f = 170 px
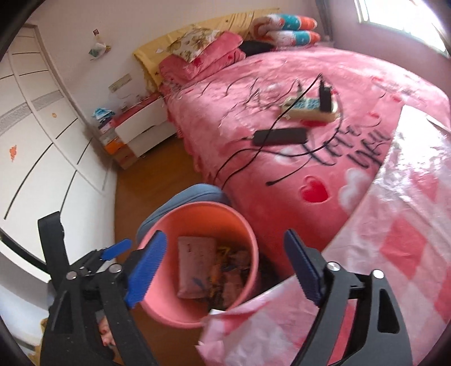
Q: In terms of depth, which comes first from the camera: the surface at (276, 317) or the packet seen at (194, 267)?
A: The surface at (276, 317) is nearer the lens.
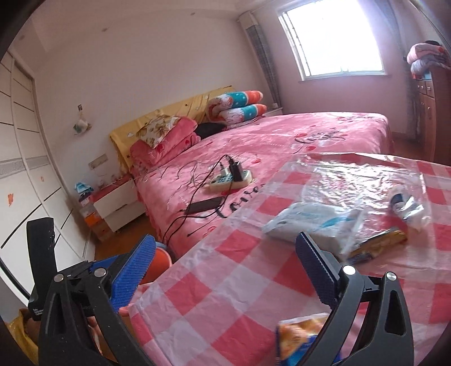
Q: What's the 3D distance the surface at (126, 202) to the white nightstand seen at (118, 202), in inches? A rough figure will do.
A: About 3 inches.
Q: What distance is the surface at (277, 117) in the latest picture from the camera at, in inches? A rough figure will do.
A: That's 75 inches.
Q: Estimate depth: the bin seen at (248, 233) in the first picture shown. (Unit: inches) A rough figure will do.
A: About 9 inches.
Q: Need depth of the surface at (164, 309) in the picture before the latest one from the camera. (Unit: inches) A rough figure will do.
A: 9 inches, roughly.
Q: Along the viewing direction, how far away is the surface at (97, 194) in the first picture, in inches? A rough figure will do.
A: About 45 inches from the camera.
